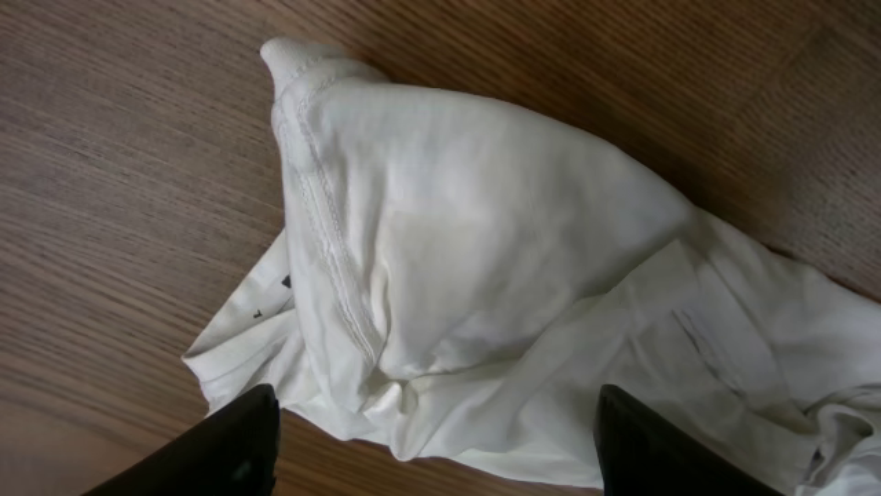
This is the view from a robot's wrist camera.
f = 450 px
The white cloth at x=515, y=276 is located 3.0 in from the end effector's fingertips.
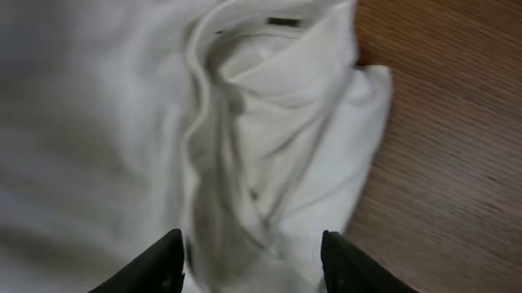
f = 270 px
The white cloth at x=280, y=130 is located 2.4 in from the end effector's fingertips.
